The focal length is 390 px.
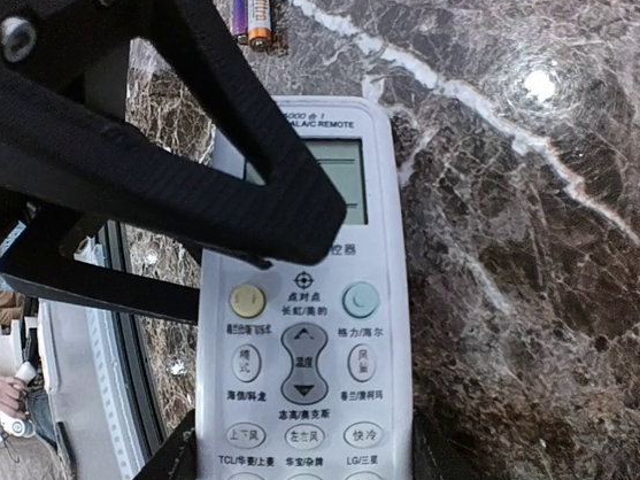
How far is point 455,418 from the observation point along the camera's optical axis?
94 millimetres

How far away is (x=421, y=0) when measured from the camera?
10.6 centimetres

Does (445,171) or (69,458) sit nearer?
(445,171)

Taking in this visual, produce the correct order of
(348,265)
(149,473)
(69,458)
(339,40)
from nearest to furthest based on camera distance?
(149,473)
(348,265)
(339,40)
(69,458)

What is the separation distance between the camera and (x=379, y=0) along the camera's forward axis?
0.117 m

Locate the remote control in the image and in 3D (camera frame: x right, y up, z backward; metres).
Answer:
(307, 332), at (-0.003, -0.020, -0.083)

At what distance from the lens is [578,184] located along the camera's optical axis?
0.252ft

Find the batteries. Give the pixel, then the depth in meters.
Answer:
(253,7), 0.154 meters

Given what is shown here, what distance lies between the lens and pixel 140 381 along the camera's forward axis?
0.235 metres

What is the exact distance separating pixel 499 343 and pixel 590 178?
45mm

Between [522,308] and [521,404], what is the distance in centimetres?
2.4

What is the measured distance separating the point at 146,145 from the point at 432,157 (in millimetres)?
76

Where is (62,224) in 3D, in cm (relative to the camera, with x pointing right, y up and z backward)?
(-7.3, 0.4, -9.5)

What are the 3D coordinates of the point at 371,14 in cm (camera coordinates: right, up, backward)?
(1.9, 7.7, -12.0)

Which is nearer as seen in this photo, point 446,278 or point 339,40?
point 446,278

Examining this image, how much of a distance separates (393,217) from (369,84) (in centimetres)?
5.2

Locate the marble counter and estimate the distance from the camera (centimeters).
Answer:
(544, 240), 8.2 centimeters

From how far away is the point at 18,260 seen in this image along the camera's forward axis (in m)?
0.085

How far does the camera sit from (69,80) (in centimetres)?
6.0

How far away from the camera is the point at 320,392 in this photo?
7.9 centimetres
